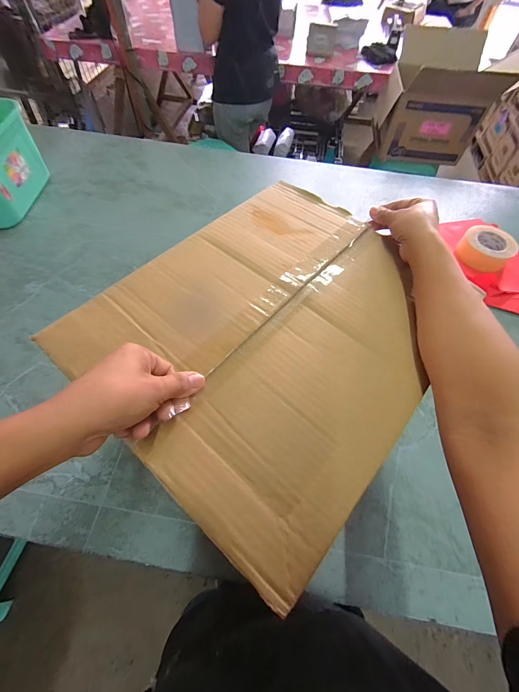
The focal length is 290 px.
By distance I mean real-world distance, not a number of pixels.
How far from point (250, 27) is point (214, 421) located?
1985 mm

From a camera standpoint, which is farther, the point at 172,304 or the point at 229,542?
the point at 172,304

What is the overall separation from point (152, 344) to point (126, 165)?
106.1 centimetres

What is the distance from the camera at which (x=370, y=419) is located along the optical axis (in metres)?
0.27

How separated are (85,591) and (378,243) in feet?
5.29

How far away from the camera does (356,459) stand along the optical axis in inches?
9.86

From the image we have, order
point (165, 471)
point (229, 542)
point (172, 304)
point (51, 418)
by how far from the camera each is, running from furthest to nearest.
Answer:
point (172, 304), point (165, 471), point (229, 542), point (51, 418)

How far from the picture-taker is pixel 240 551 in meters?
0.21

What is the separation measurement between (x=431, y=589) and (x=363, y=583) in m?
0.11

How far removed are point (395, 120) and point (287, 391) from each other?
186.5 centimetres

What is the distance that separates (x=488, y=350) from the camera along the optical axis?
23.5 centimetres

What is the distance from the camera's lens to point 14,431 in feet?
0.54

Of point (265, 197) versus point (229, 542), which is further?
point (265, 197)

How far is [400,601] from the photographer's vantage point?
44.0cm

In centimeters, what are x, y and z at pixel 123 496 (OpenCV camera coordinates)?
(-23.8, 26.3, 50.2)

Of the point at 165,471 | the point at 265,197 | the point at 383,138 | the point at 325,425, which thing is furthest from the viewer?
the point at 383,138

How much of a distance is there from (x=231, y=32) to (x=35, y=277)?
159.3 cm

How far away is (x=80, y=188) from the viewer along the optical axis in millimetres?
963

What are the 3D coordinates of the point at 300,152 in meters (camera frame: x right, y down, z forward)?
(0.329, -1.577, 2.333)

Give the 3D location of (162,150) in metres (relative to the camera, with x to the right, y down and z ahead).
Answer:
(-0.380, -0.765, 1.124)

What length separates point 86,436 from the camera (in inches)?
7.27

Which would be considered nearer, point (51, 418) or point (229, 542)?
point (51, 418)

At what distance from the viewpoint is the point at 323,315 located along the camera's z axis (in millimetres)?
326
